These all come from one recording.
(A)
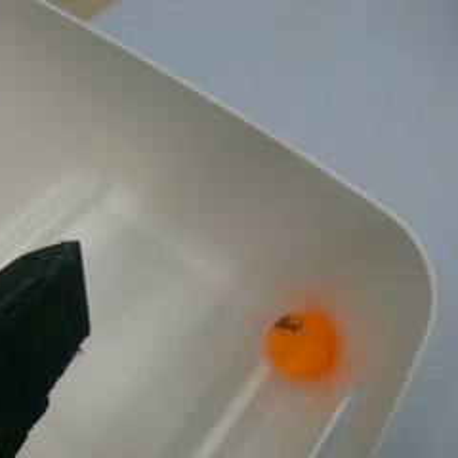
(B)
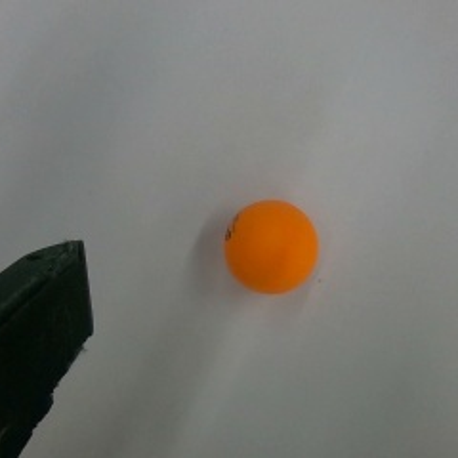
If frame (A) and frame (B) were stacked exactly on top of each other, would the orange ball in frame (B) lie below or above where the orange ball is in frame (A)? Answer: above
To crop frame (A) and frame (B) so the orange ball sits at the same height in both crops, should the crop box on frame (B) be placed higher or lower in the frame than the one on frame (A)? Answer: higher
